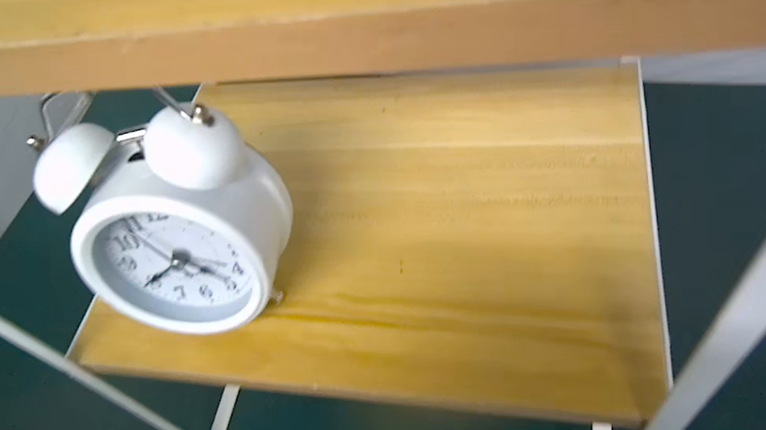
Q: How wide does the round white twin-bell alarm clock measure?
A: 89 millimetres
Q: From where this photo was taken, how far away is the round white twin-bell alarm clock?
A: 218 millimetres
